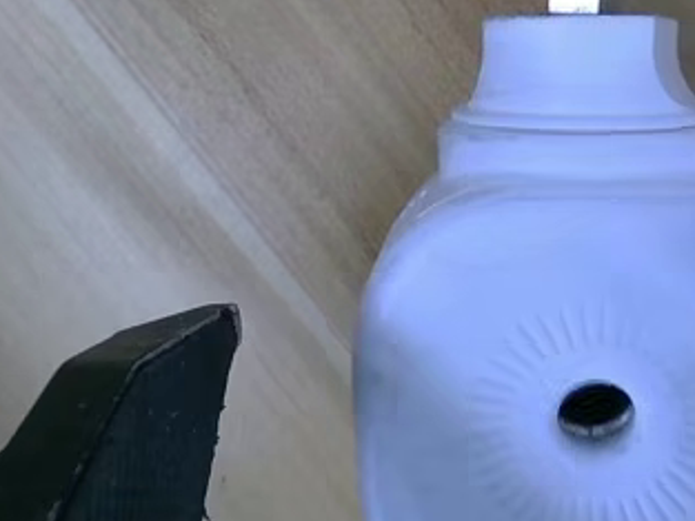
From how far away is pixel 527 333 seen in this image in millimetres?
86

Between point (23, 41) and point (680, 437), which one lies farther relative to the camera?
point (23, 41)

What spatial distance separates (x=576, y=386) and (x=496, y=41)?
1.55 inches

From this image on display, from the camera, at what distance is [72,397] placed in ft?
0.25

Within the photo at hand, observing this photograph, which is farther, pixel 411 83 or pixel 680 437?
pixel 411 83

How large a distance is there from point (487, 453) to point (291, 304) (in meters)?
0.06

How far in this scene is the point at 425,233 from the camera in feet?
0.29

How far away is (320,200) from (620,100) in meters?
0.06

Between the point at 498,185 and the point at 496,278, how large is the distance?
1.1 centimetres

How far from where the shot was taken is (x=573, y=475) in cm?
8.9

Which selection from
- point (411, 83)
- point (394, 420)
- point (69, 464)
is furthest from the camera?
point (411, 83)

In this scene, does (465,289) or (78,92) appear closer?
(465,289)

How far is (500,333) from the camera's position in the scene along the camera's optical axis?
8.7cm

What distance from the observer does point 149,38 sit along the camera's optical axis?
136mm

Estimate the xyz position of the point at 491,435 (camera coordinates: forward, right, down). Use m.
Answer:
(0.090, 0.015, 0.018)

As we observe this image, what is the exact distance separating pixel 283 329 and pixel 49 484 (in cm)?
7.9

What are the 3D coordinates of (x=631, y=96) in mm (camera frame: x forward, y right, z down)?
(91, 31, -18)

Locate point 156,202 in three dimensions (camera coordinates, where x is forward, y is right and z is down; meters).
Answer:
(0.144, -0.030, -0.009)

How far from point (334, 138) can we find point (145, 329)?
4.9 centimetres

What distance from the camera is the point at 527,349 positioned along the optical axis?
0.09 meters

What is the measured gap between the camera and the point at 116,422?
0.07m

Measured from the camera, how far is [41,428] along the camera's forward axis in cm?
7.3

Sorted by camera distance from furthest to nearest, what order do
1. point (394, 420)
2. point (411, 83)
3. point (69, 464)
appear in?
point (411, 83)
point (394, 420)
point (69, 464)
